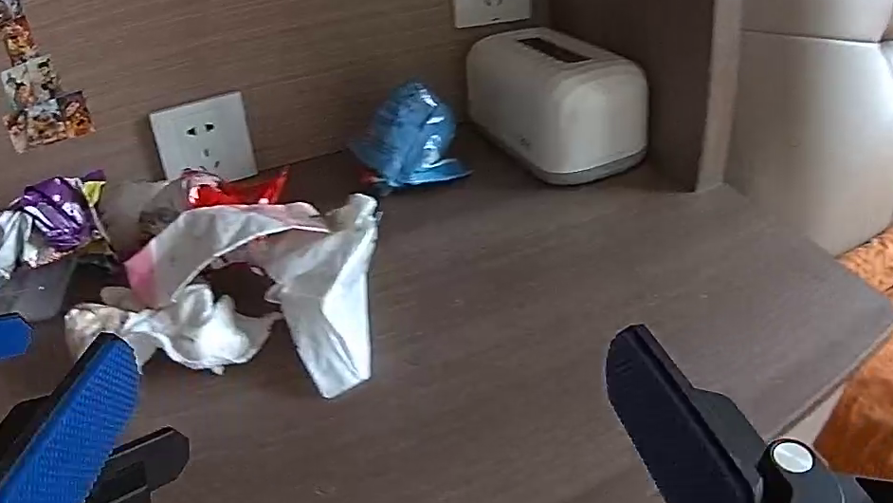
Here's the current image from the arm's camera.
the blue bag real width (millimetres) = 89
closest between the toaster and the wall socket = toaster
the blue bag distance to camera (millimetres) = 463
